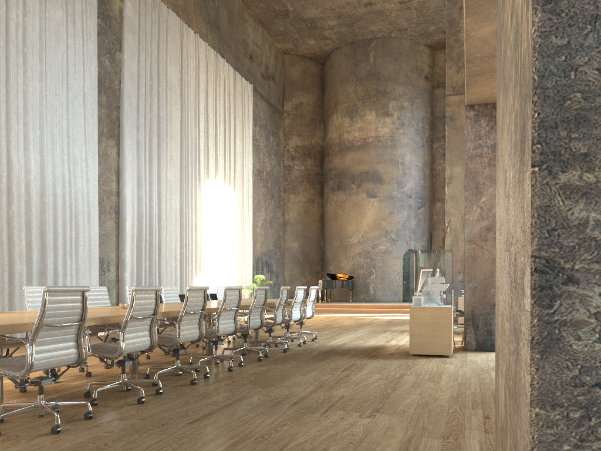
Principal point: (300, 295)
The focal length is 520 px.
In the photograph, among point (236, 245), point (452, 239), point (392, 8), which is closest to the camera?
point (452, 239)

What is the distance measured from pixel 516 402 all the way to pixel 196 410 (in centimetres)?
352

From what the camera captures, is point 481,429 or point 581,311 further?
point 481,429

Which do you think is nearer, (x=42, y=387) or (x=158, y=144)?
(x=42, y=387)

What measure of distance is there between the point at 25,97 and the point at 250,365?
23.3 feet

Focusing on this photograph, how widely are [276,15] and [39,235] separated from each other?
575 inches

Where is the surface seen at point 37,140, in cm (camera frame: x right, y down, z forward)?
(-507, -299, 993)

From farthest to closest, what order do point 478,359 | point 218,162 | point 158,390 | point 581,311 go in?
point 218,162 → point 478,359 → point 158,390 → point 581,311

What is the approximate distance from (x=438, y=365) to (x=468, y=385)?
4.39 feet

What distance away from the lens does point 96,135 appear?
37.7 ft

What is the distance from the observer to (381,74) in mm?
21886

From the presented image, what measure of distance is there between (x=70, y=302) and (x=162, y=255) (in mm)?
10492

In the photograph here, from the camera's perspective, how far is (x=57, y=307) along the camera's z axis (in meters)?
3.65

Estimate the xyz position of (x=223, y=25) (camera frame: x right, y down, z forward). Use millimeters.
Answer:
(-2646, -9241, 17681)

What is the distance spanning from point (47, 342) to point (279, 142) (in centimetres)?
2049

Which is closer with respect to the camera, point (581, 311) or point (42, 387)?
point (581, 311)

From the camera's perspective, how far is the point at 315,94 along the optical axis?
2410 cm

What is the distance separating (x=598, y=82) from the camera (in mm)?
748

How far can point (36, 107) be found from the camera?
32.5 ft

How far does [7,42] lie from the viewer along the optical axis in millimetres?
9268

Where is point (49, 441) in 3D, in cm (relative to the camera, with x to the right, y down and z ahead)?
(-165, 96, 338)

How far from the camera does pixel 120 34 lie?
12.5 meters

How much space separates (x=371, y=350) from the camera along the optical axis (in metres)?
8.15
